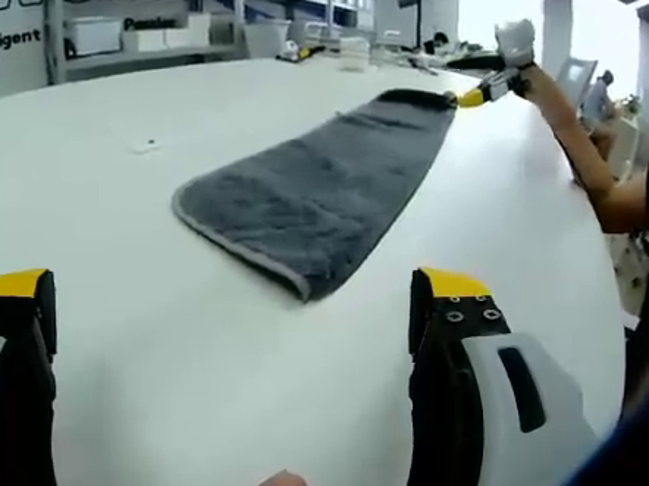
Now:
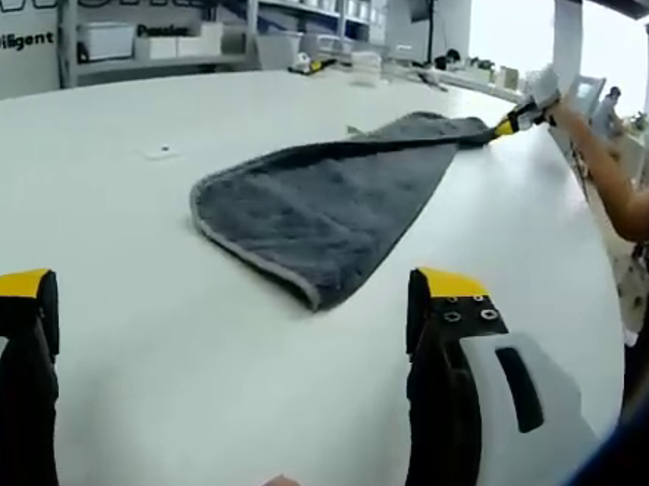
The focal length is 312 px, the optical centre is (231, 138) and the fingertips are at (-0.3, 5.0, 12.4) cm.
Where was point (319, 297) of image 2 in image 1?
[308, 287]
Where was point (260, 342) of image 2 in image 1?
[250, 336]
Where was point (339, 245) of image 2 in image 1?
[328, 234]
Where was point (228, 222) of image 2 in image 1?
[214, 213]
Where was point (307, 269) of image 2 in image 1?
[295, 259]
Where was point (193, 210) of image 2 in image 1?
[180, 203]
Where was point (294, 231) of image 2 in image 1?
[282, 220]
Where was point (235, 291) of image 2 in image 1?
[226, 285]
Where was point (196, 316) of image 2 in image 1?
[184, 311]
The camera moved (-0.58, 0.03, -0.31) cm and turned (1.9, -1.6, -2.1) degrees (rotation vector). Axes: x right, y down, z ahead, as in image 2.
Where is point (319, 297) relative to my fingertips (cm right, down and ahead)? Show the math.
Match in image 1: (308, 287)
Lens distortion: too large to triangulate
Estimated depth ≈ 17.1 cm
Right of the camera ≈ 5.5 cm
Down from the camera ≈ 9.9 cm
From the fingertips = (right, down, depth) - fingertips = (5.5, 9.9, 17.1) - (-0.3, 5.0, 12.4) = (5.8, 4.9, 4.7) cm
If I closed now, would that point be between the fingertips? no
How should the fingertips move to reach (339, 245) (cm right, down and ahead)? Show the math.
Match in image 1: (328, 234)
Lens distortion: too large to triangulate
Estimated depth ≈ 22.2 cm
Right of the camera ≈ 8.5 cm
Down from the camera ≈ 8.3 cm
From the fingertips = (right, down, depth) - fingertips = (8.5, 8.3, 22.2) - (-0.3, 5.0, 12.4) = (8.8, 3.3, 9.8) cm
If I closed now, would that point be between the fingertips? no
